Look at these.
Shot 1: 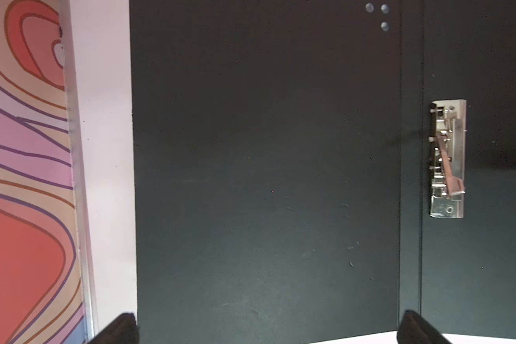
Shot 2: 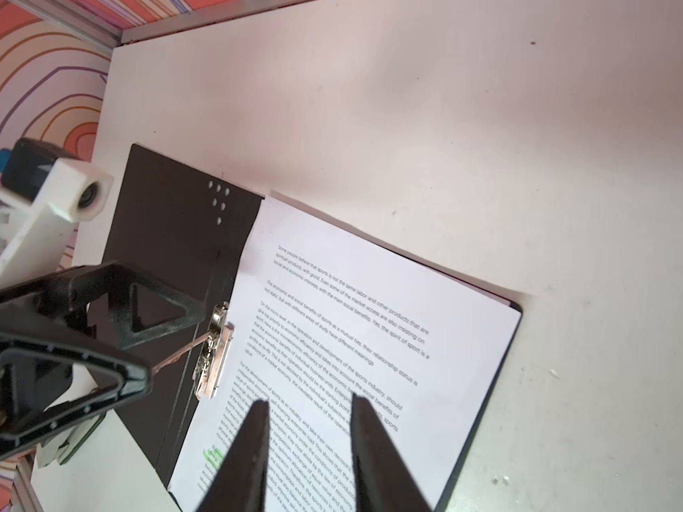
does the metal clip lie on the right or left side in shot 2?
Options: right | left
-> left
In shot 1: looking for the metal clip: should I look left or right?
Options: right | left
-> right
